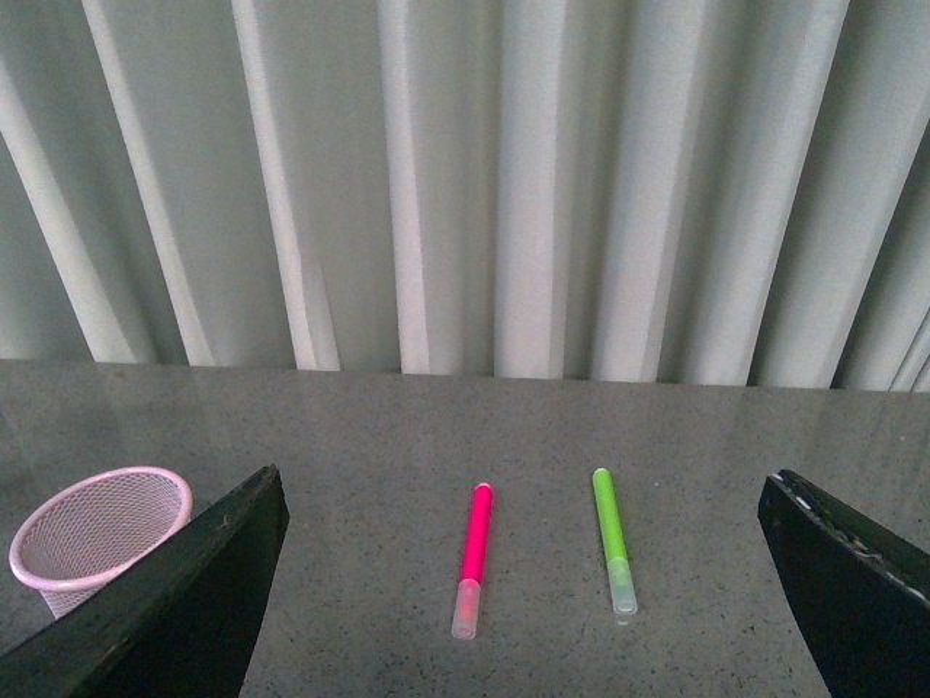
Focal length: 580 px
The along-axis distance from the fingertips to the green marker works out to 23.2cm.
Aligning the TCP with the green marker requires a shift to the right.
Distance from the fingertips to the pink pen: 35.6cm.
